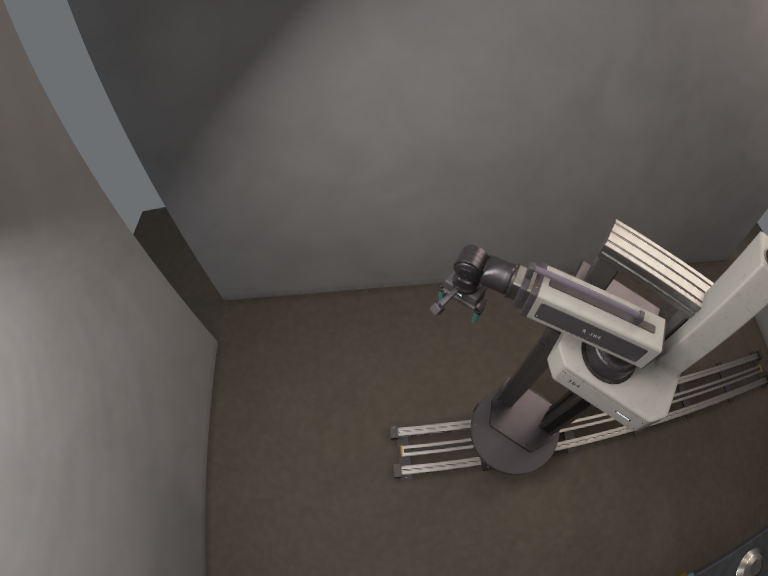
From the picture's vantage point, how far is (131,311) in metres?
1.34

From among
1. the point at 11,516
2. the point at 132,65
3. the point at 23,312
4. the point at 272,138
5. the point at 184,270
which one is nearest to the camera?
the point at 11,516

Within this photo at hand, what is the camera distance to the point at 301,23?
41.51 inches

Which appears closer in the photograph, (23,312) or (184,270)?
(23,312)

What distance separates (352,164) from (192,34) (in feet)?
2.77

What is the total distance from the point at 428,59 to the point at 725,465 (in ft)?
9.11

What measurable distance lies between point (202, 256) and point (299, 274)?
0.57m

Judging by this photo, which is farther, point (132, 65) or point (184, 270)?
point (184, 270)

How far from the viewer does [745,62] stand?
103.7 centimetres

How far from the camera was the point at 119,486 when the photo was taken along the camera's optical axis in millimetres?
1055

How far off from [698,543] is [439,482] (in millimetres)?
1653

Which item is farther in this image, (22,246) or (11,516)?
(22,246)

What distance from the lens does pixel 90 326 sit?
1.07m

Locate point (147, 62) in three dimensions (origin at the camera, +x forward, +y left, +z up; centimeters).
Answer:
(105.7, 85.1, 81.2)

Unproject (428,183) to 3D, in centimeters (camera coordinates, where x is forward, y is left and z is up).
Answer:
(171.4, -20.2, 47.3)

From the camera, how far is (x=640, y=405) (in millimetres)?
762

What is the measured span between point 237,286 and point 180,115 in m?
1.19

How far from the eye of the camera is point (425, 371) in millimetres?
2082

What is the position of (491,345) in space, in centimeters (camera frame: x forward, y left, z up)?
(215.2, -61.4, -32.8)

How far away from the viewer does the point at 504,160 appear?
1618 millimetres

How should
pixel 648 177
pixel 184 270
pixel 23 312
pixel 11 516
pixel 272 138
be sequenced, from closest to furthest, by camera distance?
pixel 11 516
pixel 23 312
pixel 272 138
pixel 648 177
pixel 184 270

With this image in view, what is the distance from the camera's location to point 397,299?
2.34 metres

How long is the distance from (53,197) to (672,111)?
2.49 m
